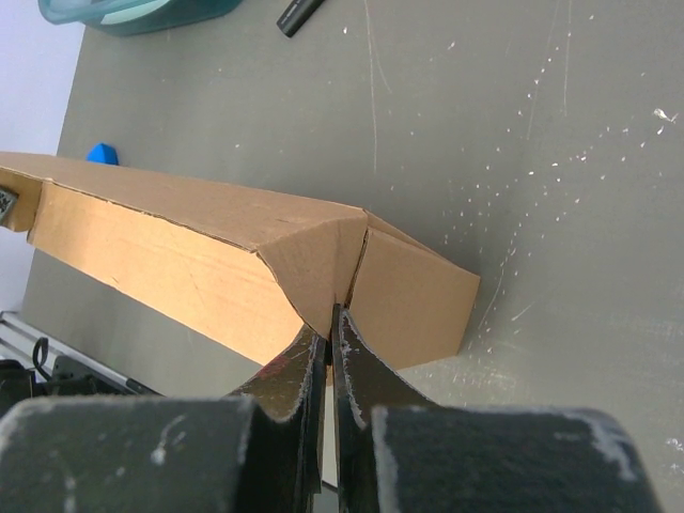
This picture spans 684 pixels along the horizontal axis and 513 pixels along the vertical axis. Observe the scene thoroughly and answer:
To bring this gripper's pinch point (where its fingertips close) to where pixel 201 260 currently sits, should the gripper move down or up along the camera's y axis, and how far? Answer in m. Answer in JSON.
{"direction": "up", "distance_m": 0.020}

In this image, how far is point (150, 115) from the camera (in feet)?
1.788

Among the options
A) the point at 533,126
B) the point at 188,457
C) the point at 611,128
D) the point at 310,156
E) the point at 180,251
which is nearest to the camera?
the point at 188,457

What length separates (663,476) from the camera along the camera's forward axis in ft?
0.782

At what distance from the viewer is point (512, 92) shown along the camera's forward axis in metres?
0.310

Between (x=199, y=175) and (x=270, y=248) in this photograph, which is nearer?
(x=270, y=248)

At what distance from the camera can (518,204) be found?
29.8 centimetres

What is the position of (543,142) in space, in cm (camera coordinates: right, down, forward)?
(14.3, -8.3, 29.4)

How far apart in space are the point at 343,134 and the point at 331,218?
0.842 ft

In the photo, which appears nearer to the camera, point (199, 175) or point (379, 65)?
point (379, 65)

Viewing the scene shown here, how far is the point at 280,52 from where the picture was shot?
0.438 meters

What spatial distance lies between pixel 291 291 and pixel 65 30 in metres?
0.791

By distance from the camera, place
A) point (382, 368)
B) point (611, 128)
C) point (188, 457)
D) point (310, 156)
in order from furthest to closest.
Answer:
point (310, 156), point (611, 128), point (382, 368), point (188, 457)

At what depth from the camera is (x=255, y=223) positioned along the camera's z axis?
149 millimetres

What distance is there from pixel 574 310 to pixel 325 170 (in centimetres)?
23.5

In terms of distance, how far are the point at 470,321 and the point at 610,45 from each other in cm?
21.1

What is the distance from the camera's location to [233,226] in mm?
148

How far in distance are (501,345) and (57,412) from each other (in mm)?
296

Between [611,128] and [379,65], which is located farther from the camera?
[379,65]

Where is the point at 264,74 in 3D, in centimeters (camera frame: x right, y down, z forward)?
(-8.3, -19.9, 44.6)

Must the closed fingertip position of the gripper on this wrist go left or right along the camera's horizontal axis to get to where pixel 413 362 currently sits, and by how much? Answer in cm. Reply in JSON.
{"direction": "right", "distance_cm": 4.4}

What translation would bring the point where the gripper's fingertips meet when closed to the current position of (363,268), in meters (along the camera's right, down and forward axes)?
(0.012, -0.017, 0.011)

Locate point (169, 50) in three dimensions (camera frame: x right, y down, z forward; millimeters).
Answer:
(-226, -274, 542)

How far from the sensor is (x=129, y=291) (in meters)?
0.215

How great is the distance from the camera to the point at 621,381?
0.834 feet

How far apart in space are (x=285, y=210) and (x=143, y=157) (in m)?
0.456

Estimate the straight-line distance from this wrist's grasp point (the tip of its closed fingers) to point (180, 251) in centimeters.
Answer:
9.1
